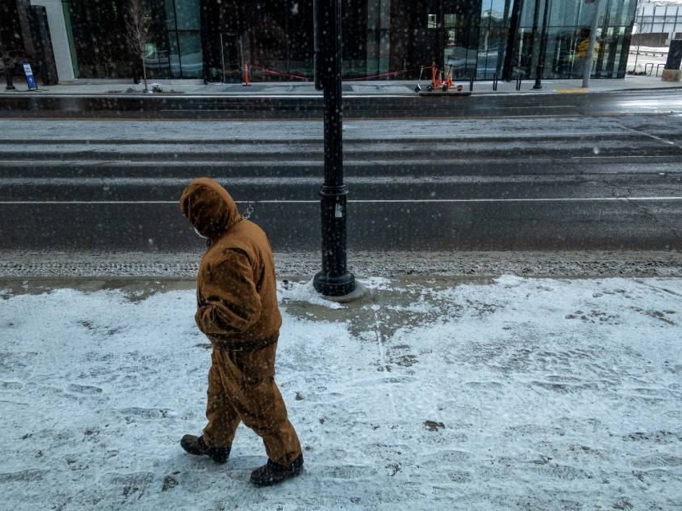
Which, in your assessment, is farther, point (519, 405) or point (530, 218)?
point (530, 218)

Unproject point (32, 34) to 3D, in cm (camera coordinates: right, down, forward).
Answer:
(-1691, -1214, 2833)

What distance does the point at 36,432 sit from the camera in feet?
11.3

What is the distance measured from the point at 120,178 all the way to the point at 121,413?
7.75 metres

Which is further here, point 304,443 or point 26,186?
point 26,186

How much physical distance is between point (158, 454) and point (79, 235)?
510 centimetres

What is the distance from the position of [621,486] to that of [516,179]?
7.86 m

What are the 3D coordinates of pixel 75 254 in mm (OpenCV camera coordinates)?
(-3454, -16, 6734)

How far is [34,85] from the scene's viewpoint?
27.2m

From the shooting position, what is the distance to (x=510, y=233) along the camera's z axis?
7463mm

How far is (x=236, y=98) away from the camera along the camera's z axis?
2439 cm

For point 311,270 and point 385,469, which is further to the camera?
point 311,270

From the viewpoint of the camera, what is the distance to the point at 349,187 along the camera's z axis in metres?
9.69

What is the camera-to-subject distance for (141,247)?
702cm

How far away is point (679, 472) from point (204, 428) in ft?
9.38

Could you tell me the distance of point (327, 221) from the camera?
5.12 m

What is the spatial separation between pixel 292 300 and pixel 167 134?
1156cm

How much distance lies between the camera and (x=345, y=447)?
3328 millimetres

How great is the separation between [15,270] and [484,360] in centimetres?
546

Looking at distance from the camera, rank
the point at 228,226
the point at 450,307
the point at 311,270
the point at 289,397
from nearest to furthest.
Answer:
the point at 228,226
the point at 289,397
the point at 450,307
the point at 311,270

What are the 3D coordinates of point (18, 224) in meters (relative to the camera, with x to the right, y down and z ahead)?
(-4.87, -0.47, 7.79)

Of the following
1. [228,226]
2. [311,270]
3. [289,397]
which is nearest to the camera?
[228,226]

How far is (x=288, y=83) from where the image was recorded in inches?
1166
